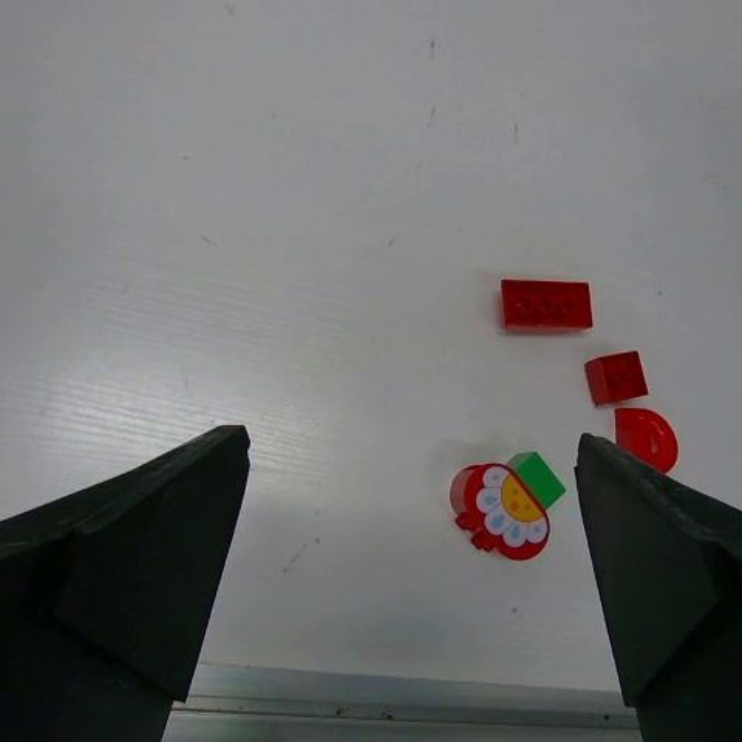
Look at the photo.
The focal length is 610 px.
Input: Measure the width of the long red brick at (546,303) from the image.
Output: 4 cm
Input: check: width of the small red square brick at (616,376) < 1.5 cm?
[1] No
[2] Yes
Output: [1] No
Input: Work out how far the small red square brick at (616,376) is from the camera's viewpoint.
[1] 66 cm
[2] 25 cm
[3] 15 cm
[4] 41 cm
Output: [4] 41 cm
Input: Could you tell me how far apart the small red square brick at (616,376) and the small green brick at (537,476) really are?
[1] 14 cm
[2] 9 cm
Output: [2] 9 cm
